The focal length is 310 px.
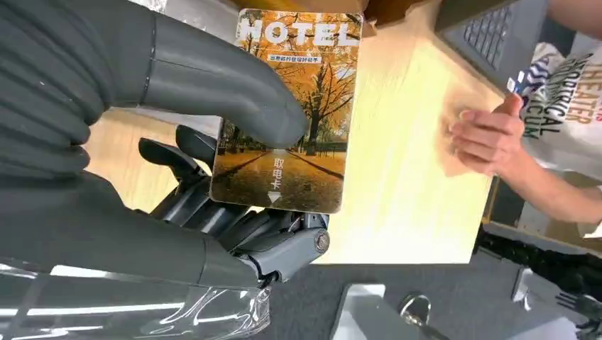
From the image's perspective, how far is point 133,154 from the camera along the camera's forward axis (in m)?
0.222

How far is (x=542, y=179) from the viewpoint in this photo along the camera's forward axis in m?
0.465

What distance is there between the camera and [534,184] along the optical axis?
0.464 meters

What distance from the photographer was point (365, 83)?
322mm

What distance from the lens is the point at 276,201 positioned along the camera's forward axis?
119mm

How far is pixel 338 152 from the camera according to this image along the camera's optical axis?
4.56 inches

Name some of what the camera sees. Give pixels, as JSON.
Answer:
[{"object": "card", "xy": [328, 117]}]

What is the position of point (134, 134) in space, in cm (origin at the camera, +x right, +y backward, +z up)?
(-11.9, -21.9, 2.7)

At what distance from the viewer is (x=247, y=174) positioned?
120 mm

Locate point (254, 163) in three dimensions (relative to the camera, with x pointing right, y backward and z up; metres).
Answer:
(-0.018, -0.120, 0.003)

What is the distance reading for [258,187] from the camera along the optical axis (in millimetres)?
120
